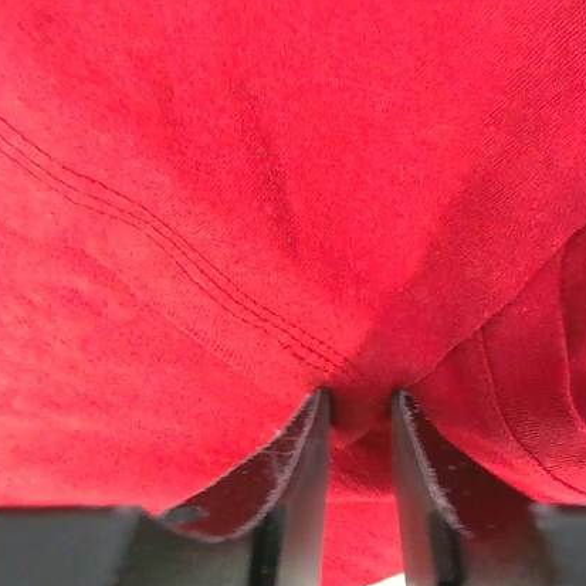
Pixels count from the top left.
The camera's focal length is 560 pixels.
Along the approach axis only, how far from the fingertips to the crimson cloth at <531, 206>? approximately 1.6 cm
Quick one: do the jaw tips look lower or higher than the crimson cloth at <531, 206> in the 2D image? lower
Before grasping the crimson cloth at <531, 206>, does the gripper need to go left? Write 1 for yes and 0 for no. 0
